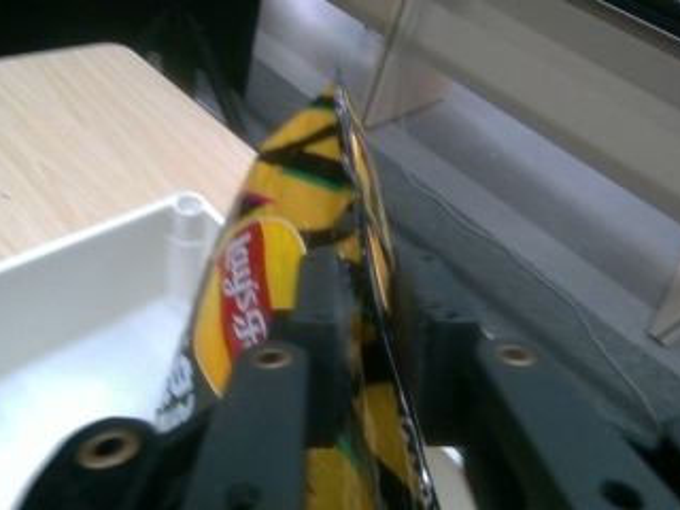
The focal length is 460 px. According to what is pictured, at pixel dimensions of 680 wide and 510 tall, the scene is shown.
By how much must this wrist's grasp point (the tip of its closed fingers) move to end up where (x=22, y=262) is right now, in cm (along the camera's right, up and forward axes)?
(-15.8, 0.3, 10.3)

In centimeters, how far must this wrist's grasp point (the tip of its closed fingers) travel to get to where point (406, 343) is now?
3.2

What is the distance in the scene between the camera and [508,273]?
4.805 ft

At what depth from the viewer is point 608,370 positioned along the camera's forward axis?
1.303 m

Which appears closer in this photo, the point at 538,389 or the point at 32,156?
the point at 538,389

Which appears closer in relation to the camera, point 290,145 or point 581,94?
point 290,145

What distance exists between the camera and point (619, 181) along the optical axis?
130.9cm

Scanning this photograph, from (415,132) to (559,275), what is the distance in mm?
777

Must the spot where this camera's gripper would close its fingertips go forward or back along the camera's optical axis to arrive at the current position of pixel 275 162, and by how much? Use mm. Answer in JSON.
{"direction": "forward", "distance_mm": 43}

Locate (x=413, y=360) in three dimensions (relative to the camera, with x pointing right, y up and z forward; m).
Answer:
(0.013, -0.018, 0.080)

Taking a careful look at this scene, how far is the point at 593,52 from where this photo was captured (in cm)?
121.4

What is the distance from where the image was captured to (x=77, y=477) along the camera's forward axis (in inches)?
2.05

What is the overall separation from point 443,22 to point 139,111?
1.258 m

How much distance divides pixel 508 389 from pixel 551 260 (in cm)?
164.8

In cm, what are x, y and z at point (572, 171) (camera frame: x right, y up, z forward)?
(99.3, 35.9, 199.9)

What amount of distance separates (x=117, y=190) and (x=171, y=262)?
0.407 ft

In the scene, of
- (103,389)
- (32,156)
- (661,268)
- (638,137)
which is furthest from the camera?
(661,268)

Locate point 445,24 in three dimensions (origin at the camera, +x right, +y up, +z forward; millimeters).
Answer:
(325, 717, 1439)

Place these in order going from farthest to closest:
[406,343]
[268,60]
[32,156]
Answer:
1. [268,60]
2. [32,156]
3. [406,343]

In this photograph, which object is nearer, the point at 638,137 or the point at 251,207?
the point at 251,207

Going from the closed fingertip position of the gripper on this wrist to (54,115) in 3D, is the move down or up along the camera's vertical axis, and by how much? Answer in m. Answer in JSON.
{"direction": "up", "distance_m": 0.135}

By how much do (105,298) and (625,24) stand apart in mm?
1344

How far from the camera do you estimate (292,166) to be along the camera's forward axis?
0.484 ft

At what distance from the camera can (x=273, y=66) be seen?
194.6 centimetres

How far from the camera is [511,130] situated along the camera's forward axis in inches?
82.51

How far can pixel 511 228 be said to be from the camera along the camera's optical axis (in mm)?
1616

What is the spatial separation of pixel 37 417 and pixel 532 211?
1.732m
